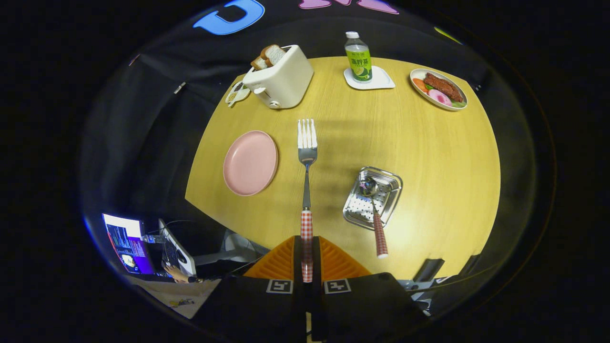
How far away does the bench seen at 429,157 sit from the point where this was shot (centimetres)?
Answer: Roughly 27.6 centimetres.
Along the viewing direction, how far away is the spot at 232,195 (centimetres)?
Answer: It's about 44.6 centimetres away.
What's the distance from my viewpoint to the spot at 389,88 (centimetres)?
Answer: About 33.4 centimetres.
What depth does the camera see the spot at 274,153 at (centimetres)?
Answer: Estimated at 40.6 centimetres.
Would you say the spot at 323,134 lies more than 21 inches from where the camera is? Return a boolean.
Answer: False
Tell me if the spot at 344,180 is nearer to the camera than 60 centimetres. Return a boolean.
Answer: True
